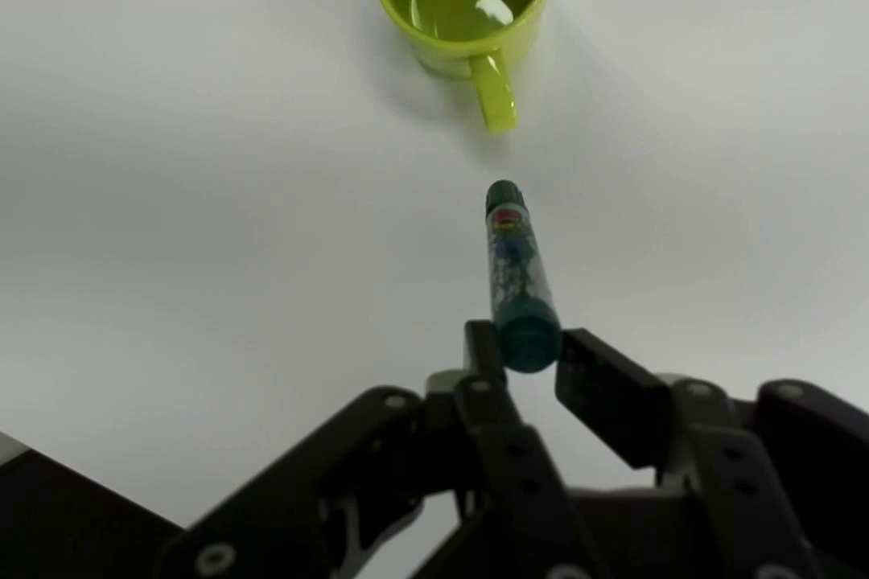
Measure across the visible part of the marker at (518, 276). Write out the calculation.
Real span ≈ 1.8 cm
Endpoints: (490, 284), (544, 269)
Apparent span = √((544 − 490)² + (284 − 269)²) = 56 px
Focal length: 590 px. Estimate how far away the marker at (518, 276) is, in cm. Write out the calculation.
Depth = focal length × real span ÷ apparent span = 590 × 1.8 ÷ 56 = 19.0 cm
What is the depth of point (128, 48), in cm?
38.5
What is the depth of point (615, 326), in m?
0.381
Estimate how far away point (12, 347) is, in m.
0.437
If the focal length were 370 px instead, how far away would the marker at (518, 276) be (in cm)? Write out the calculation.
Depth = focal length × real span ÷ apparent span = 370 × 1.8 ÷ 56 = 11.9 cm
